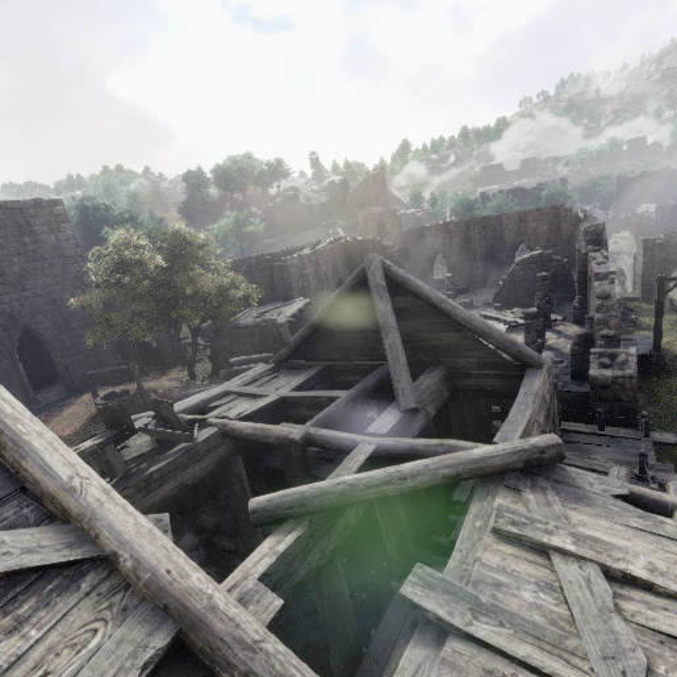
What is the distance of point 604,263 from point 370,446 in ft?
61.1

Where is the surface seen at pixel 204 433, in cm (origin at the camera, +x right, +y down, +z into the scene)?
(-308, 222, 979)

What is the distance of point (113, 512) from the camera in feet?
12.4

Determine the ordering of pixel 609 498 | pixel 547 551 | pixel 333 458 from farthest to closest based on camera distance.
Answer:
pixel 333 458
pixel 609 498
pixel 547 551

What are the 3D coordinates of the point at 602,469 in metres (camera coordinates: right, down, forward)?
(7.00, 3.49, 10.62)

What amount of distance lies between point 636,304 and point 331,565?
1558 inches

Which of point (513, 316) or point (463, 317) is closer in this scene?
point (463, 317)

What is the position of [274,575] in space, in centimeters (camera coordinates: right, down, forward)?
(-83, 310, 537)

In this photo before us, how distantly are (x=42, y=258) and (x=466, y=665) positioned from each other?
83.5 ft

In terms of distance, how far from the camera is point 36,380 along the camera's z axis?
26600 millimetres

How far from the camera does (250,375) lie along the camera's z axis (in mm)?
13815

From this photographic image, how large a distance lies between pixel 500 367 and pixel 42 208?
2345 centimetres

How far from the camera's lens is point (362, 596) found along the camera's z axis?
984 centimetres

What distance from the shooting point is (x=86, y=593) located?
3324 millimetres

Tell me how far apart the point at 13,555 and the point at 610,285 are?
63.7 feet

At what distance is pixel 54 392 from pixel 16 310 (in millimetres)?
5292

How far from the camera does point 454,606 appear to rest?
4091mm

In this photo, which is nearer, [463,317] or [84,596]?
[84,596]

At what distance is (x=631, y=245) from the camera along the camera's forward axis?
71.8 m

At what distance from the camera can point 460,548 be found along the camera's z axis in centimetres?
504

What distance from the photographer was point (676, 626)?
386cm

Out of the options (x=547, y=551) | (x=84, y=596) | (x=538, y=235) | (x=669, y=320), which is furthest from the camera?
(x=538, y=235)

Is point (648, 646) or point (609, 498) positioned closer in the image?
point (648, 646)
